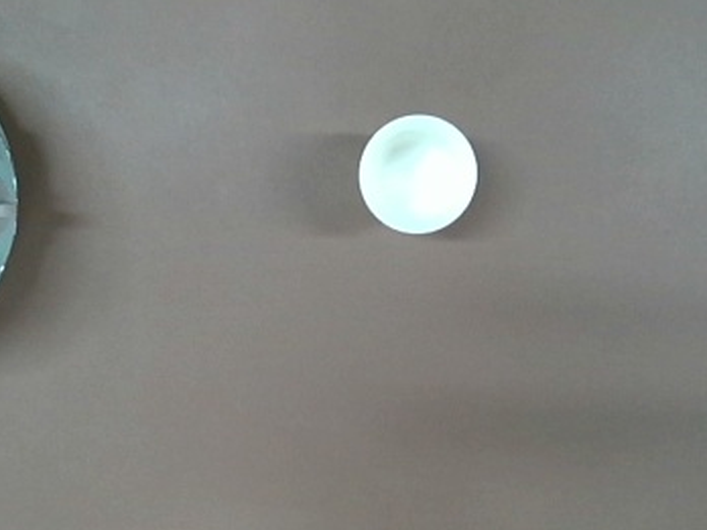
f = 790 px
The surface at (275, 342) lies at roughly 0.615 metres from the camera.
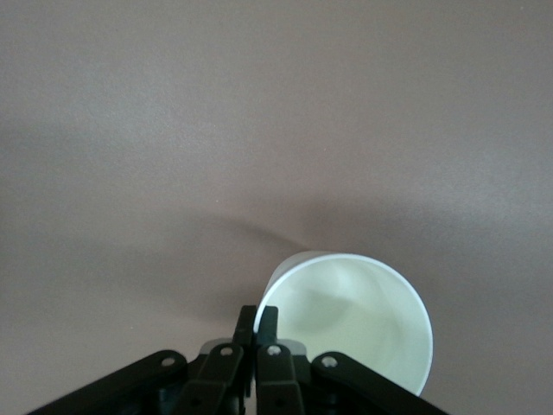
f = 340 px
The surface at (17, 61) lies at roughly 0.218 metres from the camera.
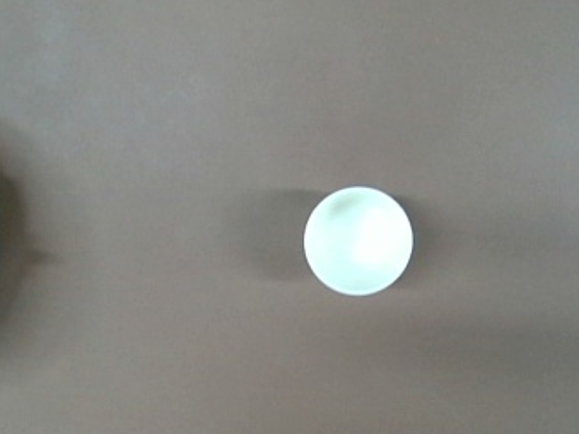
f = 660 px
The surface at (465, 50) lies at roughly 0.541 metres from the camera.
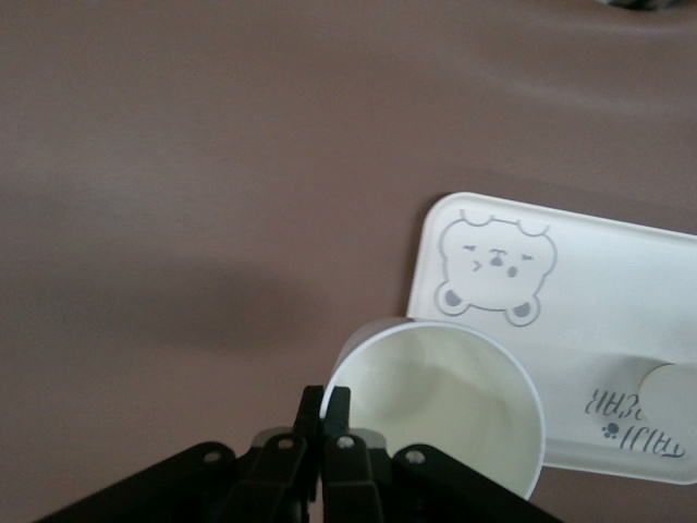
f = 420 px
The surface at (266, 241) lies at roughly 0.342 metres from the camera.
